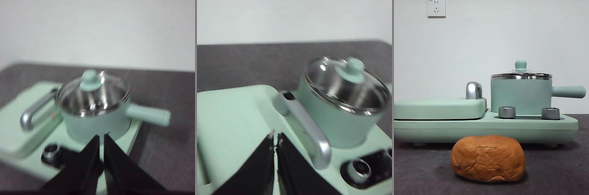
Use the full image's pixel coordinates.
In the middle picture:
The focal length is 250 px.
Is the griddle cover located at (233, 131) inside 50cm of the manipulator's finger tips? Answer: yes
